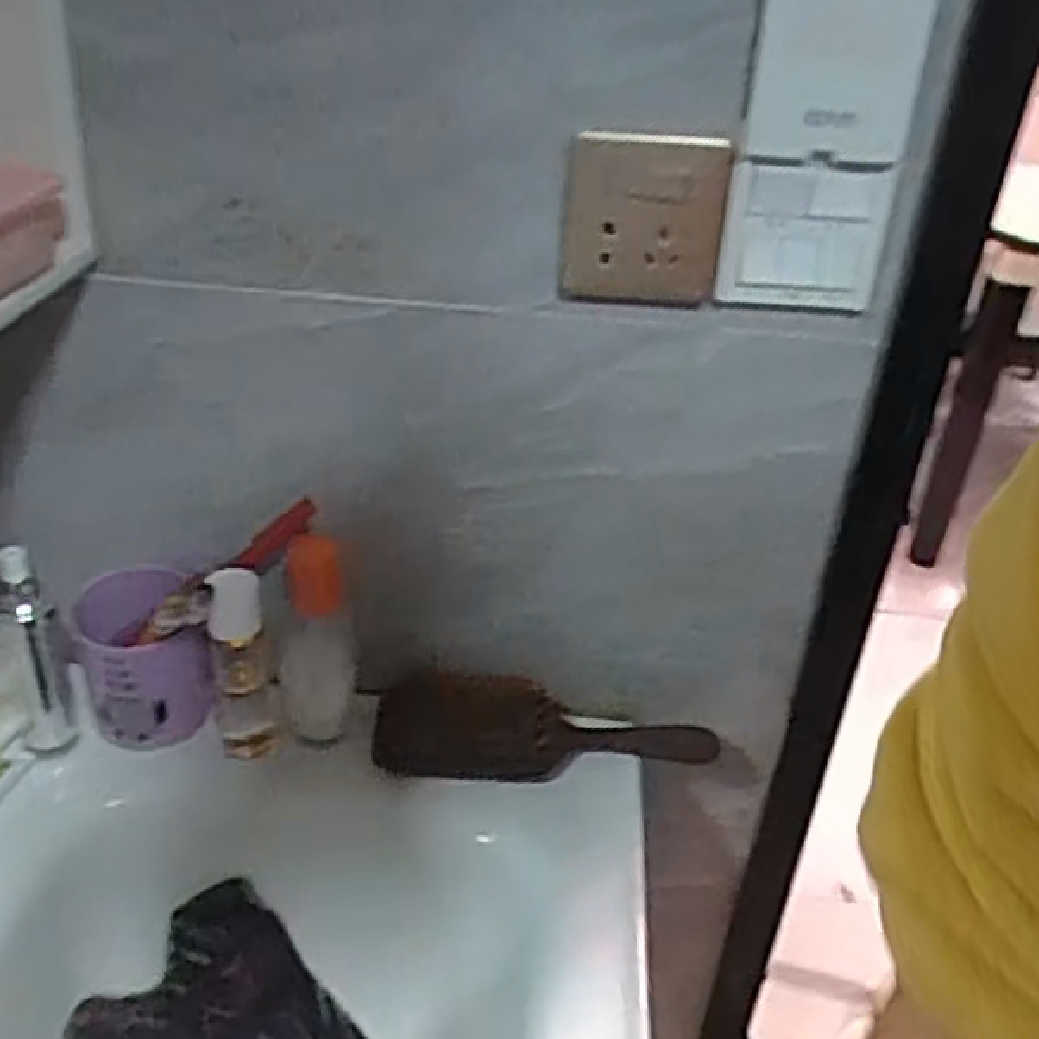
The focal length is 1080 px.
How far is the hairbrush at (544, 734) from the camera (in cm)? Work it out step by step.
Edge pixels: (373, 723), (720, 740)
Real size across the line of sight ≈ 24.8 cm
Size in the image = √((720 − 373)² + (740 − 723)²) = 347 px
Depth = focal length × real size ÷ size in the image = 1080 × 24.8 ÷ 347 = 77.2 cm
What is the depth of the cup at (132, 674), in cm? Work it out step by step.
Edge pixels: (142, 566), (142, 750)
Real size across the line of sight ≈ 12.5 cm
Size in the image = 750 − 566 = 184 px
Depth = focal length × real size ÷ size in the image = 1080 × 12.5 ÷ 184 = 73.4 cm
